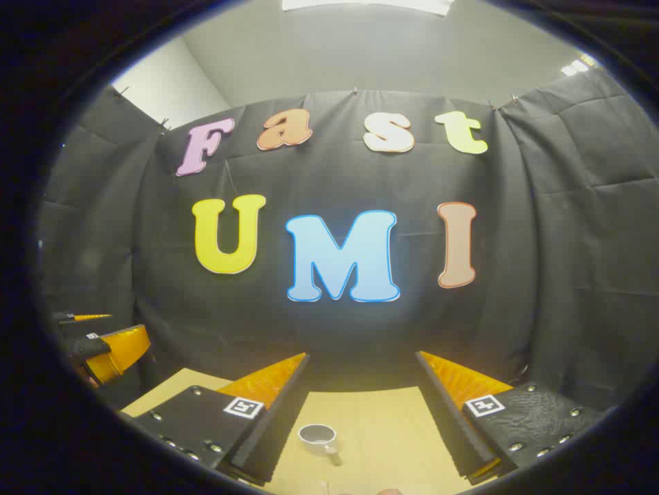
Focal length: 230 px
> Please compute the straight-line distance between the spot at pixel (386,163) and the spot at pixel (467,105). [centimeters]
63.3 centimetres
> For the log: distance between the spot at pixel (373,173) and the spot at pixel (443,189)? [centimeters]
28.0 centimetres
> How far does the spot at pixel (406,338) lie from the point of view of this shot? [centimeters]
71.9 centimetres
